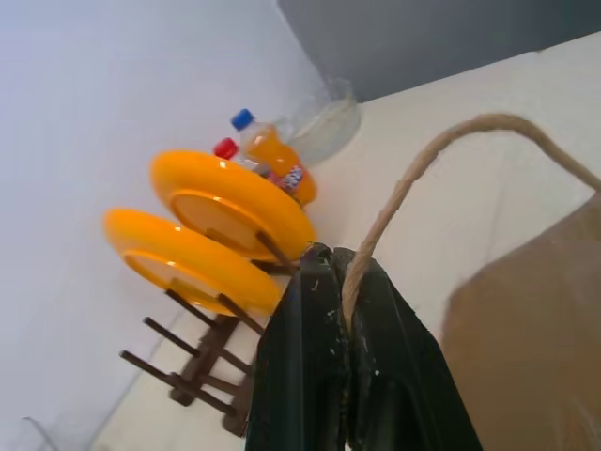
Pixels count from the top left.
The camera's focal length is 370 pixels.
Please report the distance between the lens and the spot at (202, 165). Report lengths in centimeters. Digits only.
31.3
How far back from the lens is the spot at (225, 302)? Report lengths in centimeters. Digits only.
31.9
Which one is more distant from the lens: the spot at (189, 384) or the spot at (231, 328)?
spot at (231, 328)
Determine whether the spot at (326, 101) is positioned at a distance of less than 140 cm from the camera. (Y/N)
Y.
